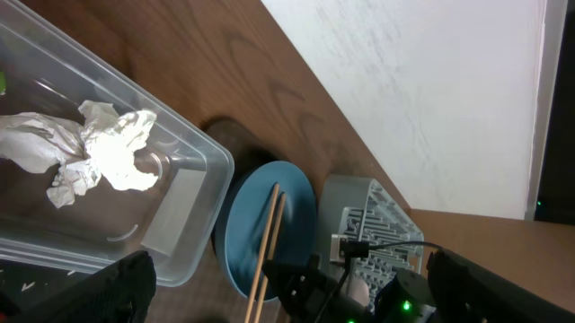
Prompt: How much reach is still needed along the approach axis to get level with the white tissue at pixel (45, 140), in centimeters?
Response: 13.6 cm

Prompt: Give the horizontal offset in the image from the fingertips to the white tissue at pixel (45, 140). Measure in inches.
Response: 7.4 in left

